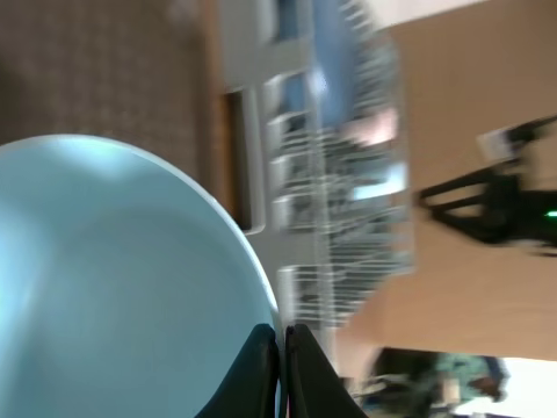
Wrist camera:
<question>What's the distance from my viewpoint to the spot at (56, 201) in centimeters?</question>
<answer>The distance between the lens and the spot at (56, 201) is 12.8 cm.</answer>
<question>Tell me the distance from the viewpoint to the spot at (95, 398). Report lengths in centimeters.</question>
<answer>The depth of the spot at (95, 398) is 13.3 cm.</answer>
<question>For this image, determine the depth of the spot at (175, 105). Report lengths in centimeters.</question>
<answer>The range from the camera to the spot at (175, 105) is 33.1 cm.</answer>
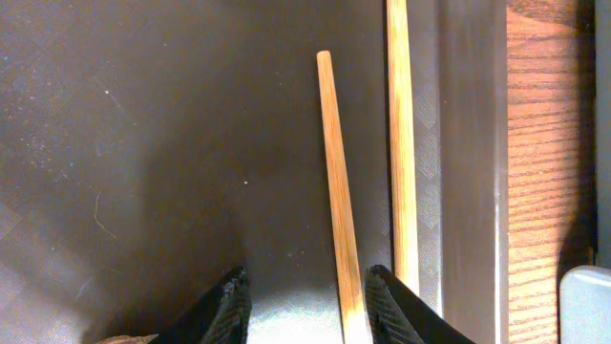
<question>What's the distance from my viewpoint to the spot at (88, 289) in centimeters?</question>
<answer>The distance between the lens and the spot at (88, 289) is 8.8 cm.</answer>
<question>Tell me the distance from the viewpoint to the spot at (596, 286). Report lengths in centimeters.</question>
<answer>The depth of the spot at (596, 286) is 11.1 cm.</answer>
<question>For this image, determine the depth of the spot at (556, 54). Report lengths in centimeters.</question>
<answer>The range from the camera to the spot at (556, 54) is 11.8 cm.</answer>
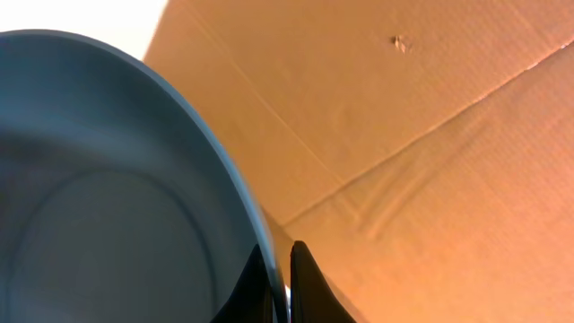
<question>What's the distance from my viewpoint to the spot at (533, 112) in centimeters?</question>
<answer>The distance between the lens and the spot at (533, 112) is 31.0 cm.</answer>
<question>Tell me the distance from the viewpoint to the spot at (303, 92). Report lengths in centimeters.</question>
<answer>The depth of the spot at (303, 92) is 42.3 cm.</answer>
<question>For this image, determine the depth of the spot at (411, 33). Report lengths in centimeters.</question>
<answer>The range from the camera to the spot at (411, 33) is 33.0 cm.</answer>
